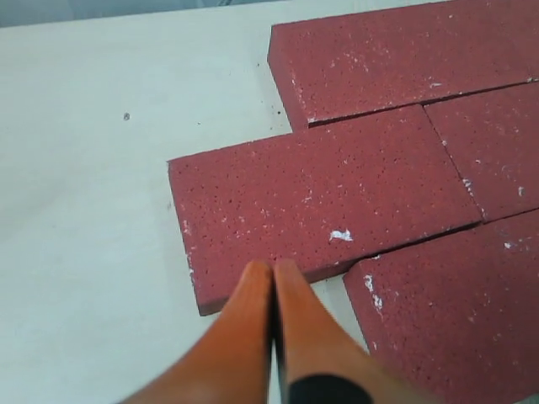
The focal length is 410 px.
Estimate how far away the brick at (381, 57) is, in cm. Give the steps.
Physical size ≈ 24.3 cm
Edge pixels: (275, 80), (502, 32)
Size in pixels = √((502 - 275)² + (80 - 32)²) = 232 px
Distance = focal length × physical size / size in pixels = 410 × 24.3 / 232 = 42.9 cm
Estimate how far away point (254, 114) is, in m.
0.424
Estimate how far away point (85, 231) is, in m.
0.352
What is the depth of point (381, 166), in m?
0.353
